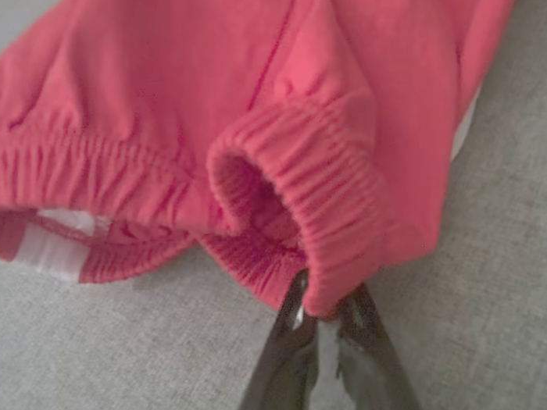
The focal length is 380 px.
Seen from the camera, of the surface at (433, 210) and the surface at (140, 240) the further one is the surface at (140, 240).
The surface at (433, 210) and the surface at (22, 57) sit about 4.2 inches from each other.
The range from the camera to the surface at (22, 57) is 4.0 inches.
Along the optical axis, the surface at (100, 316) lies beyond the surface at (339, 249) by 2.6 inches.
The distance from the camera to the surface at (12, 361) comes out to 6.1 inches.
